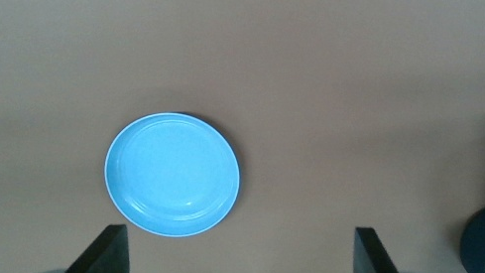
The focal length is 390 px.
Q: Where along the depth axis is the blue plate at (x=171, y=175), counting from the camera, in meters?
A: 0.584 m
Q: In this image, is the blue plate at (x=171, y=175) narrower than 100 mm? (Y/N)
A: N
